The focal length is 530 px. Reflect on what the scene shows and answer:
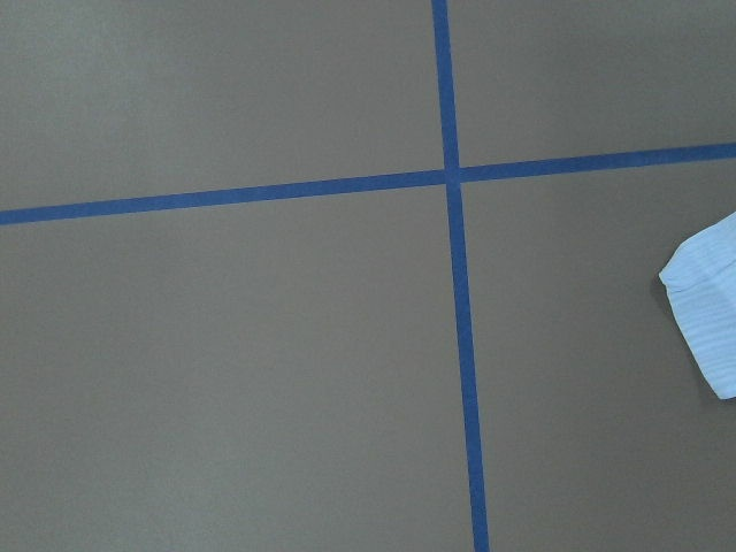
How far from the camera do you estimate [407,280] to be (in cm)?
35.8

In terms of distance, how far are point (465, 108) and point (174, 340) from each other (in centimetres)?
25.3

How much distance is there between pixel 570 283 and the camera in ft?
1.148

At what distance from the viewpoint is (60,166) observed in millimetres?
376

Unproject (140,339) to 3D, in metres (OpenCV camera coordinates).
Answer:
(-0.159, 0.042, 0.373)

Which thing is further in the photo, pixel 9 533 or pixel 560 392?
pixel 9 533

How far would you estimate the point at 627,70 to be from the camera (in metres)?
0.346

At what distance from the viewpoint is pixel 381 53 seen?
1.175 feet

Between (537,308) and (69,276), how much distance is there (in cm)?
32.3

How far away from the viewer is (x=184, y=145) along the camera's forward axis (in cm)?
36.9

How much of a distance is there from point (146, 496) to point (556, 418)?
11.23 inches

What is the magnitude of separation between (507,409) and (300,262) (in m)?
0.169

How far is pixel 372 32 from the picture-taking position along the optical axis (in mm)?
358

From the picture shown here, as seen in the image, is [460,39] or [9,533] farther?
[9,533]

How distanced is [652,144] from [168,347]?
0.351 metres

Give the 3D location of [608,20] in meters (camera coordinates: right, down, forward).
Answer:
(0.156, -0.169, 0.347)

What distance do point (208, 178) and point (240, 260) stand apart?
61 mm

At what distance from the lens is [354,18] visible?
0.359 m

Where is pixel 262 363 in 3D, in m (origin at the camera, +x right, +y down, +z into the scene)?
(-0.072, 0.058, 0.367)

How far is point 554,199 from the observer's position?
1.150 feet

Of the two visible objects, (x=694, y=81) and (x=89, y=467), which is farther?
(x=89, y=467)
